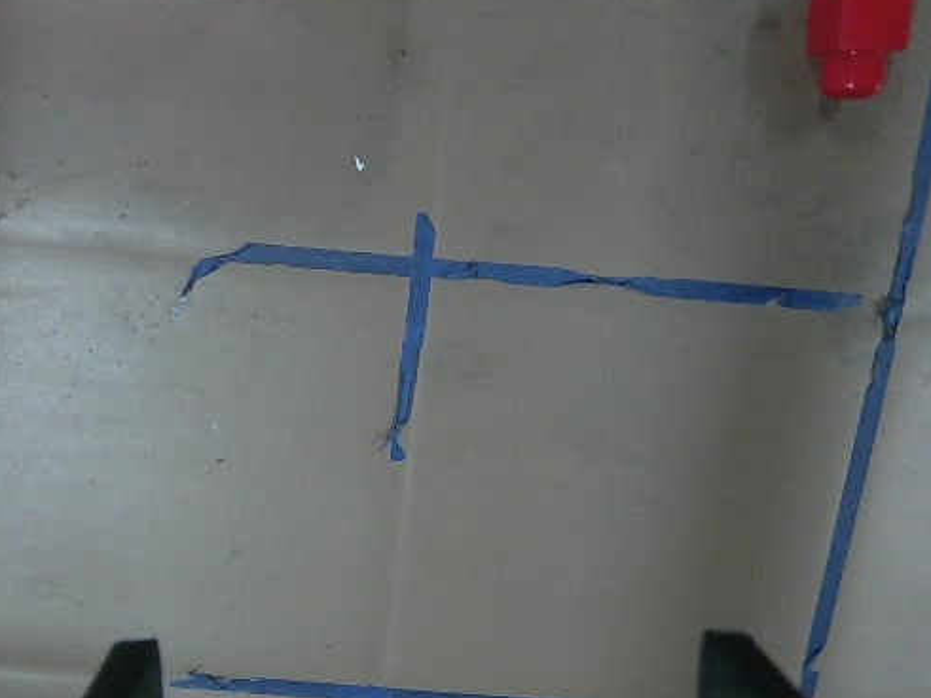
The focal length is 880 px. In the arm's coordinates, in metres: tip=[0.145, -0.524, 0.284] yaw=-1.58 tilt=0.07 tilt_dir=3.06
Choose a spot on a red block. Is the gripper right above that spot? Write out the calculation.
Red block: pixel (859, 19)
Going straight down, the gripper lands at: (388, 359)
Error right in the image ≈ 0.206 m
Error up in the image ≈ 0.156 m
Image right, in the arm's axes = (cos(yaw), sin(yaw)) = (cos(-1.58), sin(-1.58)) = (-0.009, -1.000)
Image up, in the arm's axes = (-sin(yaw), cos(yaw)) = (1.000, -0.009)
Move = error right × image right + error up × image up = 0.206 × (-0.009, -1.000) + 0.156 × (1.000, -0.009) = (0.154, -0.207) m
Goal = tip + move = (0.145, -0.524) + (0.154, -0.207) = (0.299, -0.731) m
Distance to move = √(0.154² + (-0.207)²) = 0.258 m
Lined up (within 0.02 m)? 0.258 ≥ 0.02, so no
